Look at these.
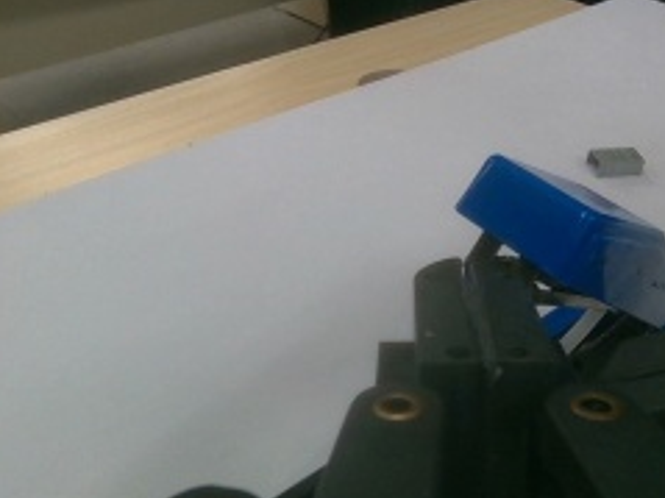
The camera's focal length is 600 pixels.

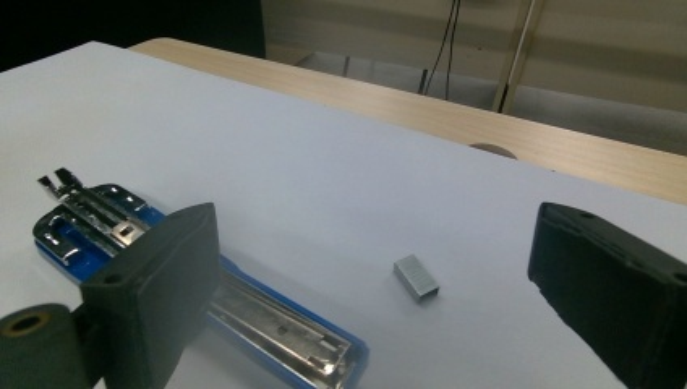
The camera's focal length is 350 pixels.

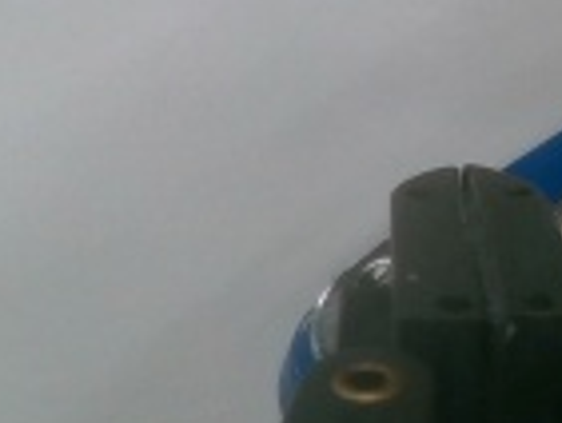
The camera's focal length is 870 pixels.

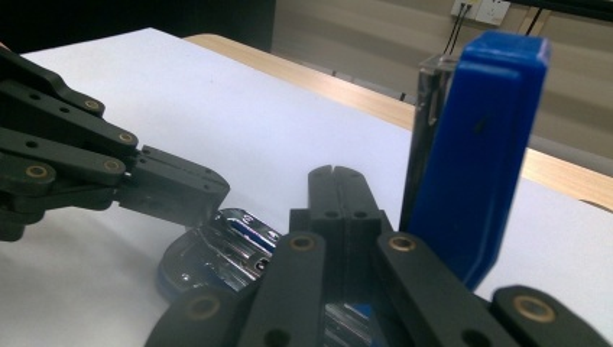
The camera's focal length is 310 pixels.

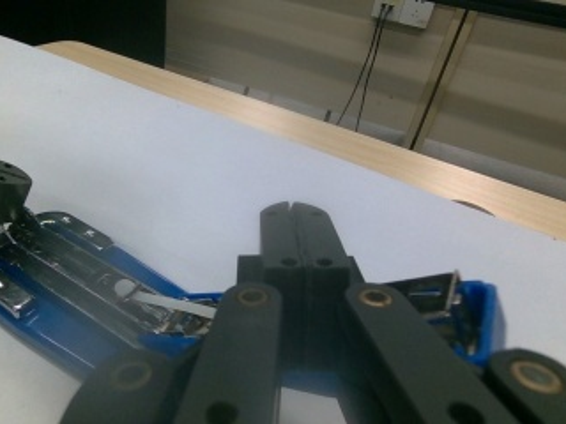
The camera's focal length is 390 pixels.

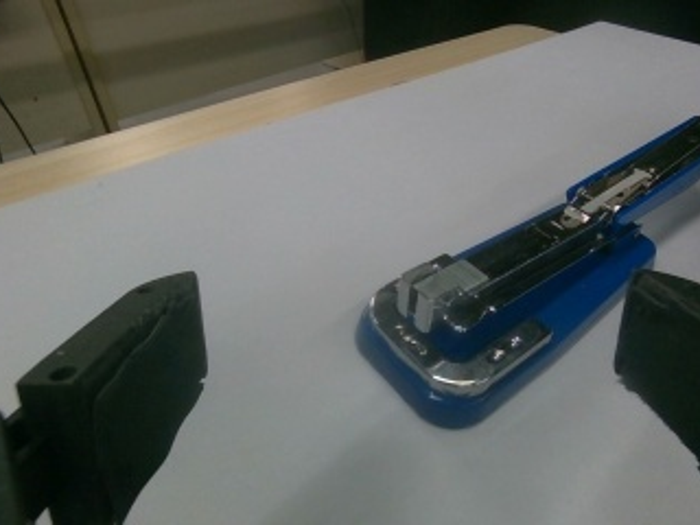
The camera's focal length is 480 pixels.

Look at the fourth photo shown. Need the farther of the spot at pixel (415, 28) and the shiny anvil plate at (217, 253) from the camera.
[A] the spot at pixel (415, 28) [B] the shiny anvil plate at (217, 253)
A
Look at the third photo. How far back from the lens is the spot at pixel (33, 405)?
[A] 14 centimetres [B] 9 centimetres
A
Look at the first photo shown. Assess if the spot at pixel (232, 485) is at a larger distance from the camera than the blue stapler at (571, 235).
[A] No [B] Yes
B
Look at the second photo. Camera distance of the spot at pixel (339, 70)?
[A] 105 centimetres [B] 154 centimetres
B
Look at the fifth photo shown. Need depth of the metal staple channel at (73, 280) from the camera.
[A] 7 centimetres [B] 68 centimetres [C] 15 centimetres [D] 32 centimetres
C
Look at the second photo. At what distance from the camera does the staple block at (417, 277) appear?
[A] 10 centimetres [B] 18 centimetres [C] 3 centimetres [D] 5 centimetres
B
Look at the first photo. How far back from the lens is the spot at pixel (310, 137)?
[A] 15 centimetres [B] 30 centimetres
B
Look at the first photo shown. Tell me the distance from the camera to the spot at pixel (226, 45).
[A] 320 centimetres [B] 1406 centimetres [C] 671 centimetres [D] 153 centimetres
D
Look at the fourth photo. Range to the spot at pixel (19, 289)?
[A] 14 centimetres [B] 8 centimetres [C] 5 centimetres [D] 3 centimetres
A
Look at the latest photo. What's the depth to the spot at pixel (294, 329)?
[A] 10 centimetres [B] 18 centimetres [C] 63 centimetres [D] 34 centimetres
B
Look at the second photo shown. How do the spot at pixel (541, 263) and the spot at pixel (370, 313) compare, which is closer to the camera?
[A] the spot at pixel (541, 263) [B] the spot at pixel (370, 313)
A
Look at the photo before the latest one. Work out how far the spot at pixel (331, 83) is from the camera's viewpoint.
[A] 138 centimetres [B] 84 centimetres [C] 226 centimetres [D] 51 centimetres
A
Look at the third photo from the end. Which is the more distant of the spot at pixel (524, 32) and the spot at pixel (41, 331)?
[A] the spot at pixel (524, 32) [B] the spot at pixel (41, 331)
A
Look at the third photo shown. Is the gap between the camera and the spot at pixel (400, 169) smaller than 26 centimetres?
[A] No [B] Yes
B
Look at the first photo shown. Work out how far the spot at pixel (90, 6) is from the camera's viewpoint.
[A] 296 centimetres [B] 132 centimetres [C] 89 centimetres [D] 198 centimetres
B
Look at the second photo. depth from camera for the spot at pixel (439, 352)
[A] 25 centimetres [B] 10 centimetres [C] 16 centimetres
C
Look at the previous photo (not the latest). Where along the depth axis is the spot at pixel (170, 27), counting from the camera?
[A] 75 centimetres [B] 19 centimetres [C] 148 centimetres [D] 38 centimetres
C
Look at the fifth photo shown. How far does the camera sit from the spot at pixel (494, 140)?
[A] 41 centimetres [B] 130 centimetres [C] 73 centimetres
B
